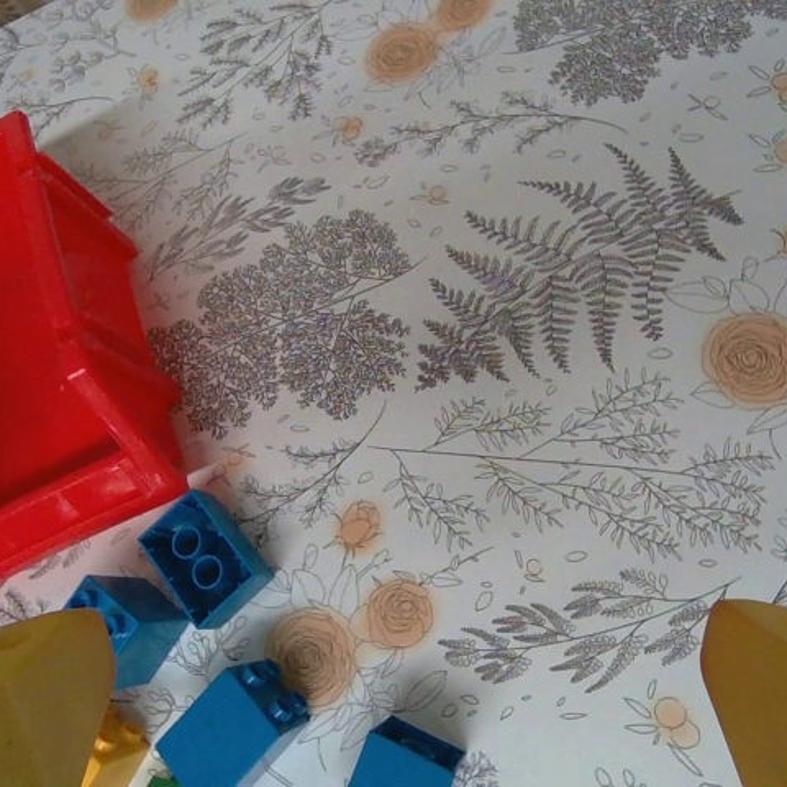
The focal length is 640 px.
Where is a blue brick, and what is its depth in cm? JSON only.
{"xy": [195, 545], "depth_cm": 27.2}
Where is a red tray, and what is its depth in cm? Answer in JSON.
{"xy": [22, 400], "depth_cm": 32.5}
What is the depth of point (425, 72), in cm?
33.6
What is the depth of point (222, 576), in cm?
25.4
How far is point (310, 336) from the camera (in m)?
0.30
